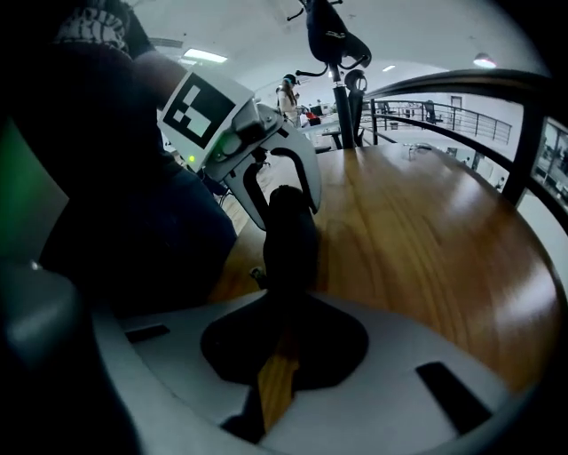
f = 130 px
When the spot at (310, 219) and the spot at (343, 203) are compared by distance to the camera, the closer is the spot at (310, 219).
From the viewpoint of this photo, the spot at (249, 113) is 0.104 m away.
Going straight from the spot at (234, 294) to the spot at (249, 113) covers 0.213 m.
